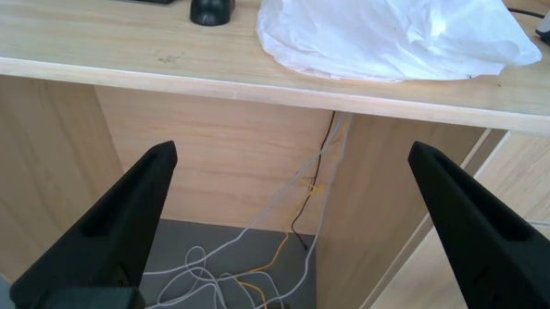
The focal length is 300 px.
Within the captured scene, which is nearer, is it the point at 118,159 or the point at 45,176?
the point at 45,176

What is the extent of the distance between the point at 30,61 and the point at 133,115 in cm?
64.7

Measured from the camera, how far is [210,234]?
120.3cm

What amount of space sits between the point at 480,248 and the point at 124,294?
92mm

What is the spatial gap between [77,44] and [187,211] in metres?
0.961

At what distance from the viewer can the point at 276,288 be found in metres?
1.079

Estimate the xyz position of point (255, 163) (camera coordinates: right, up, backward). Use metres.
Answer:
(-0.063, -0.028, -0.991)

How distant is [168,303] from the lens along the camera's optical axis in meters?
1.035

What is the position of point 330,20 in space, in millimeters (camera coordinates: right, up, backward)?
(53, 128, -298)

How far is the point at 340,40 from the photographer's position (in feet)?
0.979

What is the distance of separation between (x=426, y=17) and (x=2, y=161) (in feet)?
2.478

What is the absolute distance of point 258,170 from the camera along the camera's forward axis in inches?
39.75

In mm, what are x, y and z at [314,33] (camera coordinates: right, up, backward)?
(40, 122, -313)

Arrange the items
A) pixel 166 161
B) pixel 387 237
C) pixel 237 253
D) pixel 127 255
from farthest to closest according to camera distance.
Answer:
pixel 237 253
pixel 387 237
pixel 166 161
pixel 127 255

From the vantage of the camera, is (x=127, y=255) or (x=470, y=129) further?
(x=470, y=129)

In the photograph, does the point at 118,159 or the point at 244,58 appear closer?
the point at 244,58

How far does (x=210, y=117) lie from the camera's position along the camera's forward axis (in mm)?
881

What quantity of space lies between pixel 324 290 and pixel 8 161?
0.885 m

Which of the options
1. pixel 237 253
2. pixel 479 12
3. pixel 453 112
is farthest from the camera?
pixel 237 253

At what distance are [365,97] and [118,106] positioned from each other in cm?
80.9

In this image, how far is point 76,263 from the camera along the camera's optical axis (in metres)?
0.071

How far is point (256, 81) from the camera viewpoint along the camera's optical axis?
27.4cm

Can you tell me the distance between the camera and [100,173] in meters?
0.923
